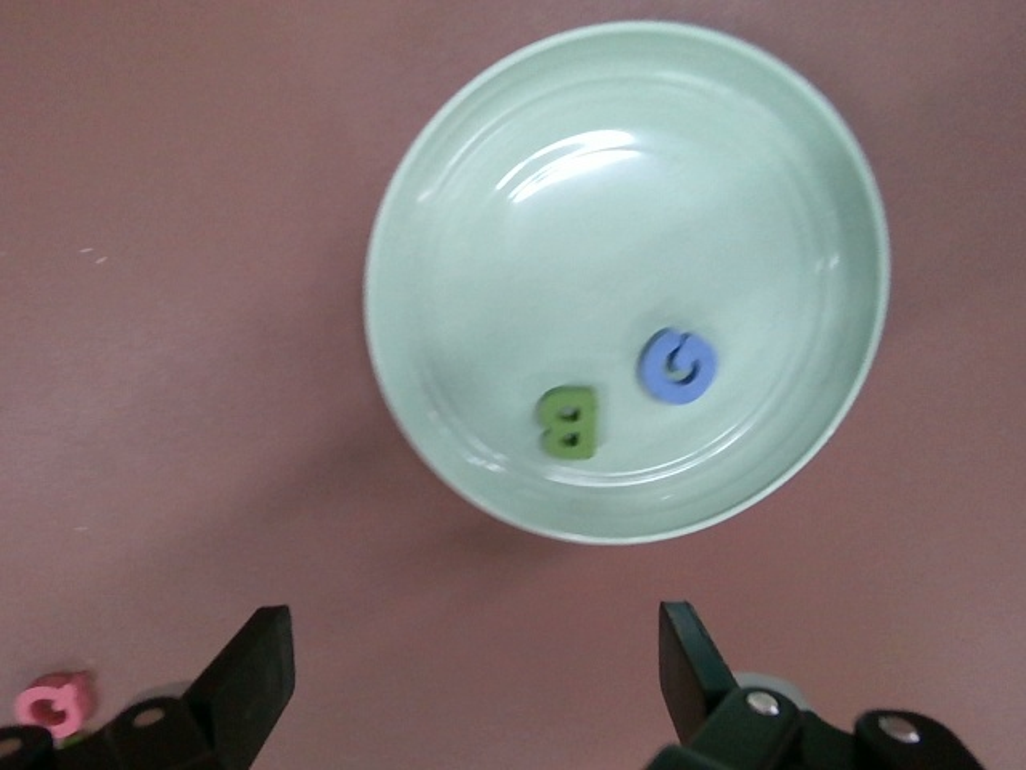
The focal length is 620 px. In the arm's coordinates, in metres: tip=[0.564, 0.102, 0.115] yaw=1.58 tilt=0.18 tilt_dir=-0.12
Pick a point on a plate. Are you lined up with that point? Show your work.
Plate: at (632, 183)
Spot straight below the gripper: (494, 454)
Gap right in the picture ≈ 0.056 m
Gap up in the picture ≈ 0.110 m
Picture right, in the arm's axes = (cos(yaw), sin(yaw)) = (cos(1.58), sin(1.58)) = (-0.009, 1.000)
Picture up, in the arm's axes = (-sin(yaw), cos(yaw)) = (-1.000, -0.009)
Move = gap right × picture right + gap up × picture up = 0.056 × (-0.009, 1.000) + 0.110 × (-1.000, -0.009) = (-0.111, 0.055) m
New position = tip + move = (0.564, 0.102) + (-0.111, 0.055) = (0.453, 0.157) m
Distance to move = √((-0.111)² + 0.055²) = 0.124 m
Lined up (within 0.02 m)? 0.124 ≥ 0.02, so no
